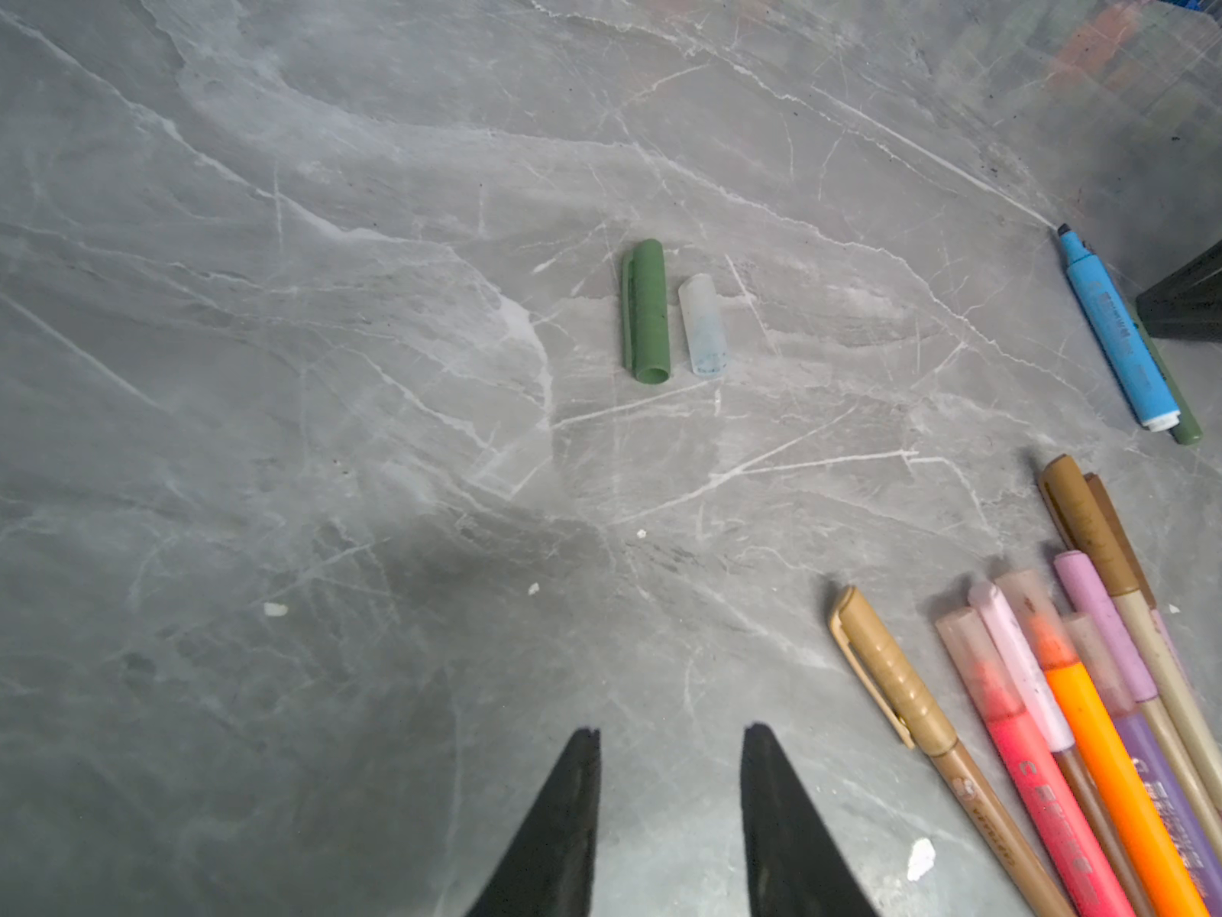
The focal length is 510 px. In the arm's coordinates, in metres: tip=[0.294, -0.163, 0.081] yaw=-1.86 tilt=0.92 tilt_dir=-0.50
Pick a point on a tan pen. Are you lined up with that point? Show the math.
Tan pen: pixel (921, 724)
Going straight down, the gripper lands at: (608, 742)
Error right in the picture ~ 0.107 m
Error up in the picture ~ 0.003 m
Picture right, in the arm's axes = (cos(yaw), sin(yaw)) = (cos(-1.86), sin(-1.86)) = (-0.285, -0.958)
Picture up, in the arm's axes = (-sin(yaw), cos(yaw)) = (0.958, -0.285)
Move = error right * picture right + error up * picture up = 0.107 * (-0.285, -0.958) + 0.003 * (0.958, -0.285) = (-0.028, -0.103) m
Goal = tip + move = (0.294, -0.163) + (-0.028, -0.103) = (0.266, -0.266) m
Distance to move = sqrt((-0.028)**2 + (-0.103)**2) = 0.107 m
Lined up (within 0.02 m)? 0.107 >= 0.02, so no
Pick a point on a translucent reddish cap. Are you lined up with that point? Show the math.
Translucent reddish cap: pixel (961, 628)
Going straight down, the gripper lands at: (608, 742)
Error right in the picture ~ 0.132 m
Error up in the picture ~ 0.033 m
Picture right, in the arm's axes = (cos(yaw), sin(yaw)) = (cos(-1.86), sin(-1.86)) = (-0.285, -0.958)
Picture up, in the arm's axes = (-sin(yaw), cos(yaw)) = (0.958, -0.285)
Move = error right * picture right + error up * picture up = 0.132 * (-0.285, -0.958) + 0.033 * (0.958, -0.285) = (-0.006, -0.136) m
Goal = tip + move = (0.294, -0.163) + (-0.006, -0.136) = (0.288, -0.299) m
Distance to move = sqrt((-0.006)**2 + (-0.136)**2) = 0.136 m
Lined up (within 0.02 m)? 0.136 >= 0.02, so no
